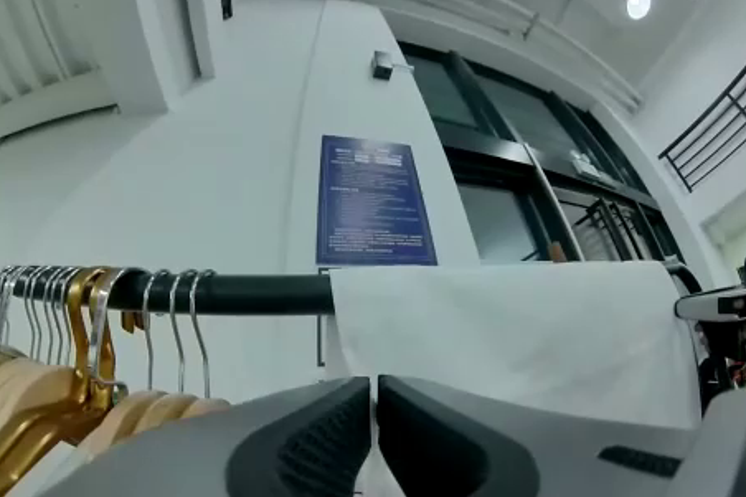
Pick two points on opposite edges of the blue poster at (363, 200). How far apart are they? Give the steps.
Real size ≈ 28.6 cm
Edge pixels: (319, 200), (421, 200)
Size in pixels = 421 − 319 = 102 px
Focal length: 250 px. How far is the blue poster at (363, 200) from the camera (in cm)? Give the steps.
Distance from the camera = focal length × real size ÷ size in pixels = 250 × 28.6 ÷ 102 = 70.1 cm
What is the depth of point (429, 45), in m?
2.260
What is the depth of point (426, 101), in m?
1.914
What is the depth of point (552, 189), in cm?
136.6
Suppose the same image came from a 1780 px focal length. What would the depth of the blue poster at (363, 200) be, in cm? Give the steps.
Distance from the camera = focal length × real size ÷ size in pixels = 1780 × 28.6 ÷ 102 = 499.1 cm
